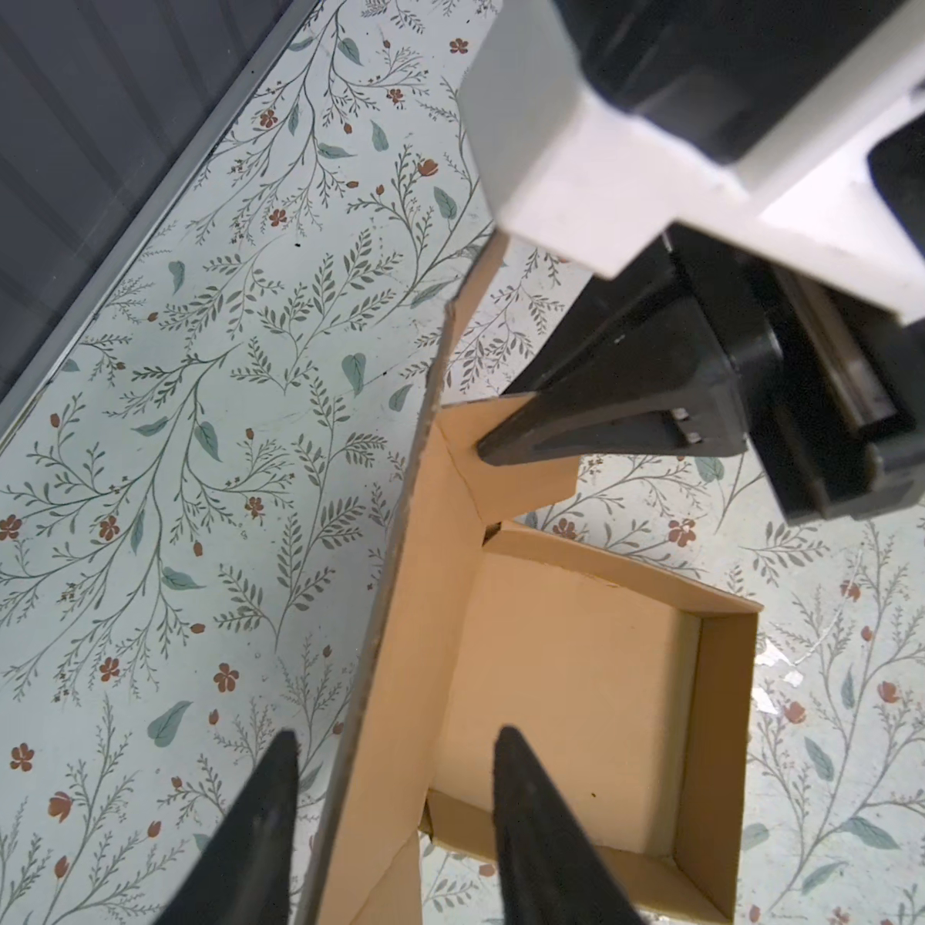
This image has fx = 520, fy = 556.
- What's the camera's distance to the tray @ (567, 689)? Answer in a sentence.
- Looking through the camera, the tray @ (567, 689) is about 306 mm away.
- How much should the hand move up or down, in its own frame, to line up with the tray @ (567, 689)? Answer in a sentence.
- The gripper's vertical error to the tray @ (567, 689), expressed in its own frame, is 162 mm down.
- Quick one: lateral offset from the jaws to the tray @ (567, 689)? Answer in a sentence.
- In the left-right direction, the tray @ (567, 689) is displaced from the claw by 103 mm right.
